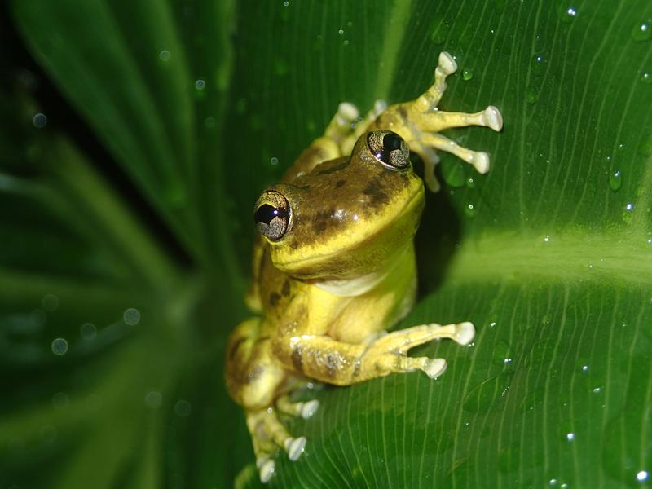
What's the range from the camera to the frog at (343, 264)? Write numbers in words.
four inches

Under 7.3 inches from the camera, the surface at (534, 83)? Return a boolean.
true

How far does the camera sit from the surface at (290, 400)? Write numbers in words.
five inches

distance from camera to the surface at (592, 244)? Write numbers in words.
three inches

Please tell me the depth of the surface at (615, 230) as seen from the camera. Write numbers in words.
three inches

